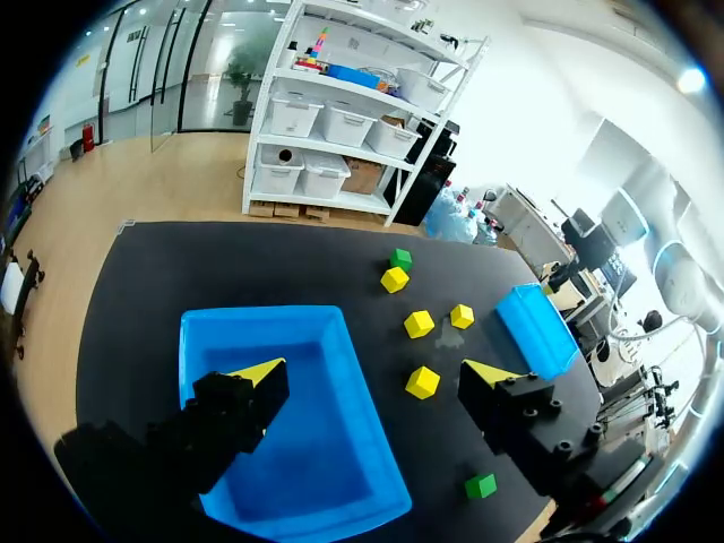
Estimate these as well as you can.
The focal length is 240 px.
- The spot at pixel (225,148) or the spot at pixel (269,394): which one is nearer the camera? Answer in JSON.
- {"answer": "spot at pixel (269,394)"}
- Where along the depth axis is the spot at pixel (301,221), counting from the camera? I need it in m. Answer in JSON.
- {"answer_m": 1.55}
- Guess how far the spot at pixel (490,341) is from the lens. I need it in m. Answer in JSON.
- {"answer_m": 0.42}
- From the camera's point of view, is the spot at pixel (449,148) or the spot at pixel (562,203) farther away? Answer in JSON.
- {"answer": "spot at pixel (562,203)"}
